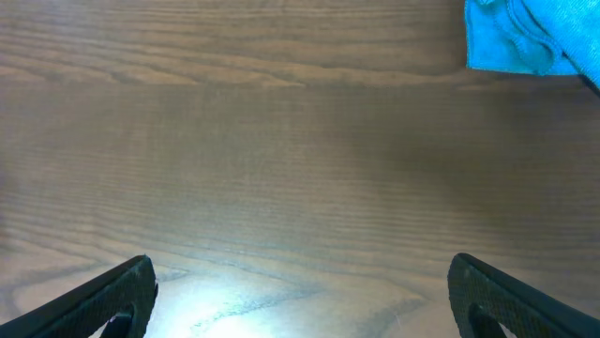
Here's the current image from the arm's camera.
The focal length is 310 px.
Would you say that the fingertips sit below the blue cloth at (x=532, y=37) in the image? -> yes
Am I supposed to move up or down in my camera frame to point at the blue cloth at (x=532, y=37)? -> up
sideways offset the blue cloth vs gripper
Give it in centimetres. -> right: 19.4cm
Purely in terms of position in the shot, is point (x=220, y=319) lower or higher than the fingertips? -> lower
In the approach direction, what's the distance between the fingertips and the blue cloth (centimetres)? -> about 20.3cm
